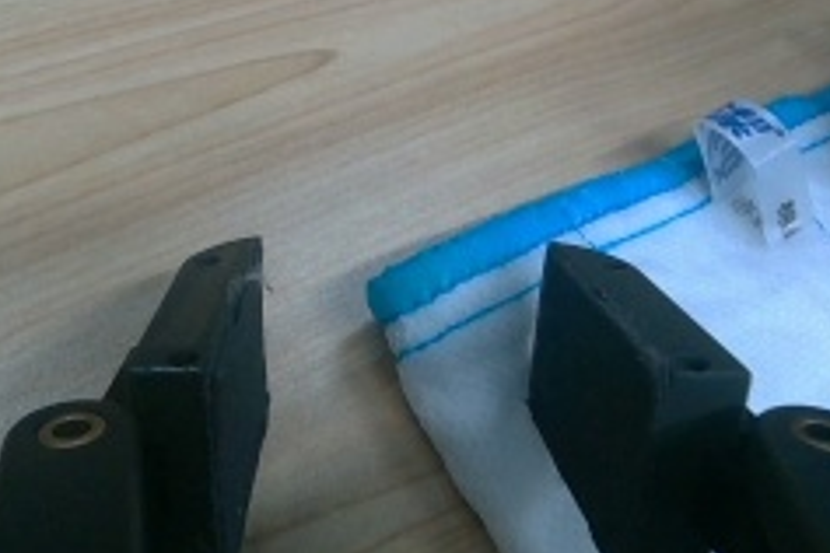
Along its longest axis, how long is the small label? (Unit: cm)
Answer:
around 2.2 centimeters
Guess how far the small label is from the lens. (Unit: cm)
Answer:
It's about 11.1 centimeters away.
